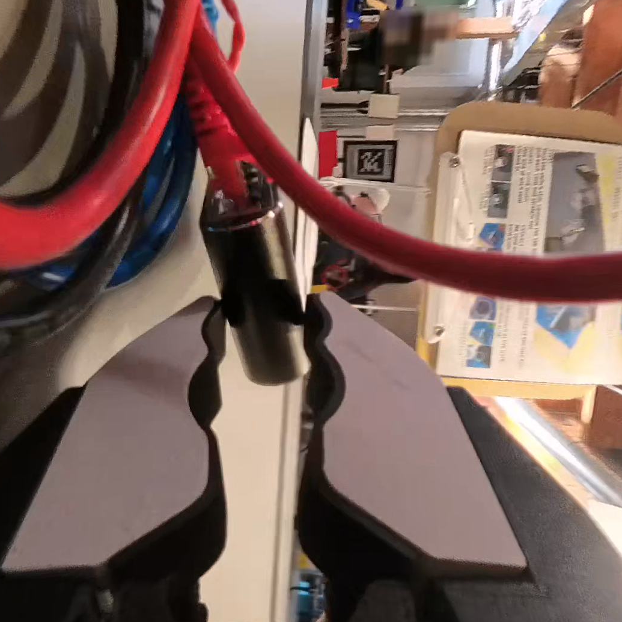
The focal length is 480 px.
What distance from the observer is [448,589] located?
0.06m

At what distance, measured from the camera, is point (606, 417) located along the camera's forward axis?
14.402 ft

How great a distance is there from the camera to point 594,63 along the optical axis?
208.68 inches

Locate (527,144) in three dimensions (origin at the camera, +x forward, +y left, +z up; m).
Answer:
(0.587, -0.244, 0.188)

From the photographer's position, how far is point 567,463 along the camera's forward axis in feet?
12.92

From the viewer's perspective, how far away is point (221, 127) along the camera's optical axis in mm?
112

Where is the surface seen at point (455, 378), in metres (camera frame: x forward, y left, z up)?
(0.589, -0.168, -0.083)

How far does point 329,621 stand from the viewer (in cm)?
25.1

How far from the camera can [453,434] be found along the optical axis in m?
0.09

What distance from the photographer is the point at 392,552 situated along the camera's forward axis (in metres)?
0.07

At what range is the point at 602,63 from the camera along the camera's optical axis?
527.5 centimetres

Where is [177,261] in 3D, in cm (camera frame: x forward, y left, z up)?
(17.2, 4.9, 1.7)

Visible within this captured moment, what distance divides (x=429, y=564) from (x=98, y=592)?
1.70 inches
